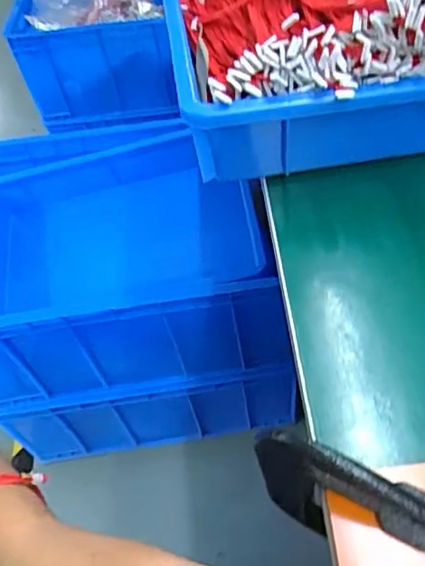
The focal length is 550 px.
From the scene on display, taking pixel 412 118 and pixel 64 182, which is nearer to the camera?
pixel 412 118

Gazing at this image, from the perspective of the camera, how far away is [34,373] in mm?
878

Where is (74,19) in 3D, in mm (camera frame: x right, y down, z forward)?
(-330, -645, 1402)

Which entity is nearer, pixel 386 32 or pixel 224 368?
pixel 386 32

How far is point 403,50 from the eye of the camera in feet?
1.166

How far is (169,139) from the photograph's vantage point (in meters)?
0.897

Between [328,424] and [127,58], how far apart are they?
1.198 m

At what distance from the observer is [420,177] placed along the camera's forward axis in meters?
0.416

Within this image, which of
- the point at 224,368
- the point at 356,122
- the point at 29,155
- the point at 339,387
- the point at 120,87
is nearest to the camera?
the point at 339,387

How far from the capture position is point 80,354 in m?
0.861

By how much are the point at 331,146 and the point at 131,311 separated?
0.423 meters

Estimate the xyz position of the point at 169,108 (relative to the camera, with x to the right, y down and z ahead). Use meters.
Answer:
(-0.099, -0.423, 1.362)

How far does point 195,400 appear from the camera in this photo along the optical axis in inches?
36.91

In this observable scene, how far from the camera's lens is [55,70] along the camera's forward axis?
4.415 feet

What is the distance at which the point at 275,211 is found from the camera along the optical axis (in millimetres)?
436

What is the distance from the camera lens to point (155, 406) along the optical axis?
953 mm

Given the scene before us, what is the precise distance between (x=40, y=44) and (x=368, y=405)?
1275mm

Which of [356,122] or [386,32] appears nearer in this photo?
[386,32]

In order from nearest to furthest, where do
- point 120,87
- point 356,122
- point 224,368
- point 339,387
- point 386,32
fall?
point 339,387, point 386,32, point 356,122, point 224,368, point 120,87

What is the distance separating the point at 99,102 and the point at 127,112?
0.069m

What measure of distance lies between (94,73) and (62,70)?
0.071 m

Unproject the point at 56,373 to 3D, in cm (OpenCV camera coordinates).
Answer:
(-23.7, 14.2, 88.3)

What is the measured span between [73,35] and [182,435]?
91.1 centimetres
